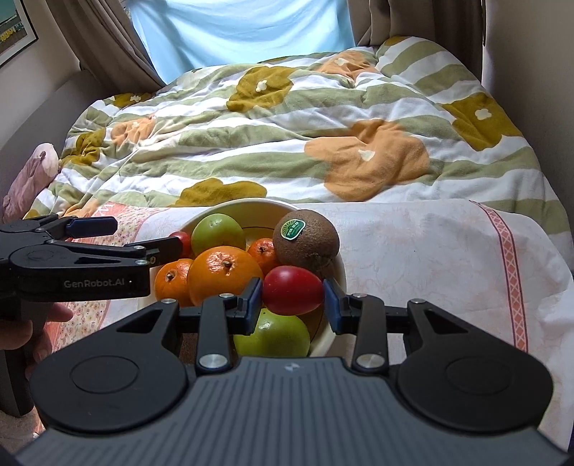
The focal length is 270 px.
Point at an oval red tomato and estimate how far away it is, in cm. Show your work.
Location: (291, 290)
Endpoints: (292, 266), (292, 315)
Size in pixels = 315 - 266 = 49 px
Physical size ~ 2.6 cm
Depth = focal length * physical size / size in pixels = 270 * 2.6 / 49 = 14.3 cm
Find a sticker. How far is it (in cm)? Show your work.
Location: (291, 228)
Endpoints: (283, 237), (300, 220)
Size in pixels = sqrt((300 - 283)**2 + (237 - 220)**2) = 24 px
Physical size ~ 1.9 cm
Depth = focal length * physical size / size in pixels = 270 * 1.9 / 24 = 21.4 cm
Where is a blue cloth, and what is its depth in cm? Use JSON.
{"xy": [184, 36], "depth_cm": 116.3}
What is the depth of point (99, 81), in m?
1.189
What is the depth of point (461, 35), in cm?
78.0
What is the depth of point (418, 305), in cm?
8.7
